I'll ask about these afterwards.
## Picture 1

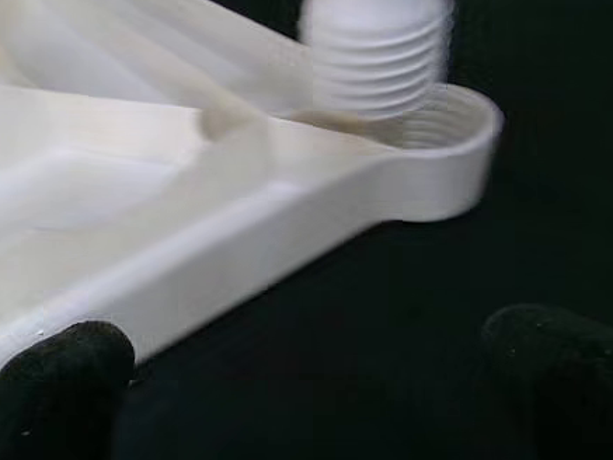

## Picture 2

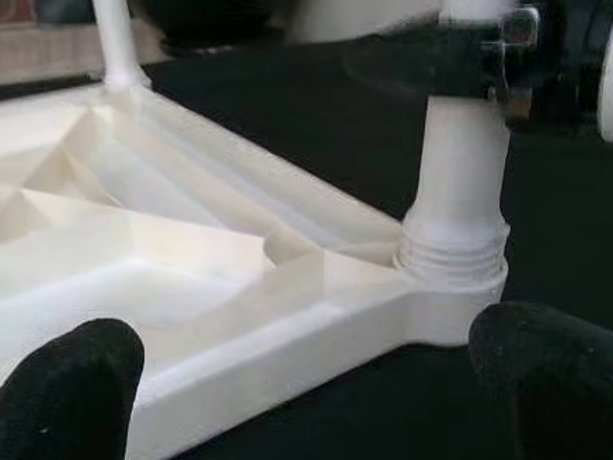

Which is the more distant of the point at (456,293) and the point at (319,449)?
the point at (456,293)
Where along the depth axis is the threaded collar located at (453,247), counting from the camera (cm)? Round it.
29 cm
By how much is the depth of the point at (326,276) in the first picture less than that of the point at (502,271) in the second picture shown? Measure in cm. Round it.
7 cm
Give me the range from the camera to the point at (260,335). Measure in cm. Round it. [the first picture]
22 cm
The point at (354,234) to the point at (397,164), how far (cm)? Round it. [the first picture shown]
4 cm
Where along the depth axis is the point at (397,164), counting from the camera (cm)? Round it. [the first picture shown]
23 cm
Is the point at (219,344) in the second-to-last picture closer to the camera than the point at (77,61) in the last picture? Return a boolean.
true
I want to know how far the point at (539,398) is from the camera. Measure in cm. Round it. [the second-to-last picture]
8 cm
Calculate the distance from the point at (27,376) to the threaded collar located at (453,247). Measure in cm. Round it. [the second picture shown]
24 cm
